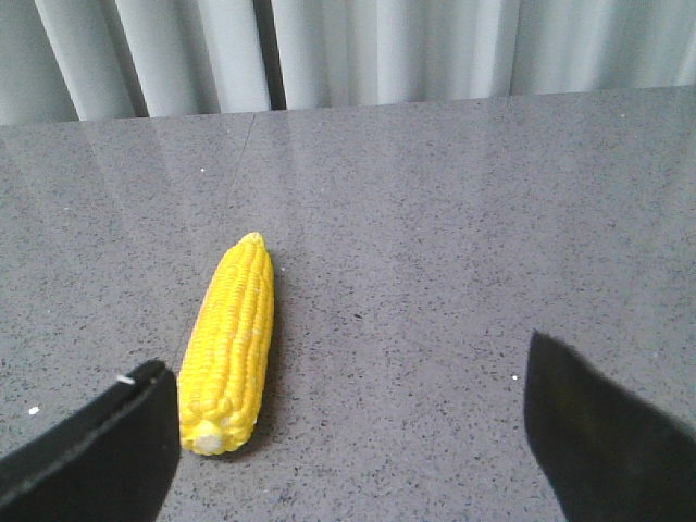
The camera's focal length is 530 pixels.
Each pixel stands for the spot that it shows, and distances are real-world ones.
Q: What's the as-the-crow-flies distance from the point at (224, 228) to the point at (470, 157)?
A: approx. 0.255 metres
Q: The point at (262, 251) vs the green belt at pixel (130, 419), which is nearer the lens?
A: no green belt in this image
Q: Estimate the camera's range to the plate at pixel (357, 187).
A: not in the image
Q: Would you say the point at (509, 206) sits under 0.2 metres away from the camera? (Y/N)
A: N
